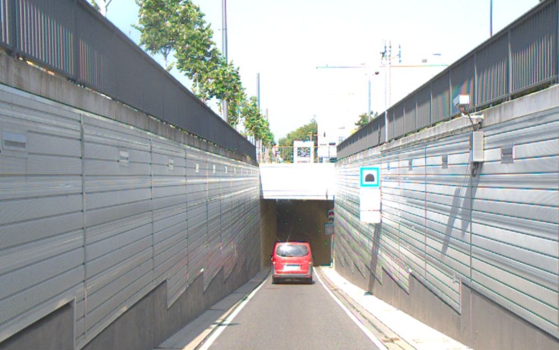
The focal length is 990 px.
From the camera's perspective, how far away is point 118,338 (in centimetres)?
1180

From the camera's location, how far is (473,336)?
49.4ft

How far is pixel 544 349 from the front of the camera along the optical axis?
35.6 ft

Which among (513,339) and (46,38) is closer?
(46,38)

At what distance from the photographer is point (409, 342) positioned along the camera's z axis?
1604cm

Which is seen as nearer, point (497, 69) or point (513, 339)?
point (513, 339)

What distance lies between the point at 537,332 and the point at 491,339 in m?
2.63

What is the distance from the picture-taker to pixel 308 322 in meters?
20.7

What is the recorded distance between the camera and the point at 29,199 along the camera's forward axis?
25.5ft

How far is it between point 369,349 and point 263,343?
1946mm

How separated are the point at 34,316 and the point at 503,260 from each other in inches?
281

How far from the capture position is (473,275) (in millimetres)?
15078

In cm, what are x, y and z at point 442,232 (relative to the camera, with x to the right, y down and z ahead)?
(300, 100, 1800)

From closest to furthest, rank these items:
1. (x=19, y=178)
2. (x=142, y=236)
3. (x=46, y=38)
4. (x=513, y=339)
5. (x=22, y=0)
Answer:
(x=19, y=178) < (x=22, y=0) < (x=46, y=38) < (x=513, y=339) < (x=142, y=236)

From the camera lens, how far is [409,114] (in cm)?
2472

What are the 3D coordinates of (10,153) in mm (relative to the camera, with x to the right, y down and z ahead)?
(-1976, -148, 7353)

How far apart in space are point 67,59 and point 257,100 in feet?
228

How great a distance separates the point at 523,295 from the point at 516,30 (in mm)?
3459

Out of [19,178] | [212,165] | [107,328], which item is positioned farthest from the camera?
[212,165]

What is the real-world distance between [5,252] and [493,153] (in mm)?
8216

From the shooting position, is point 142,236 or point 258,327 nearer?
point 142,236

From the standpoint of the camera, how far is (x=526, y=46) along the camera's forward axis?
12.6 metres

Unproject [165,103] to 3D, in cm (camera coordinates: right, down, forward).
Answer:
(-212, -125, 1851)
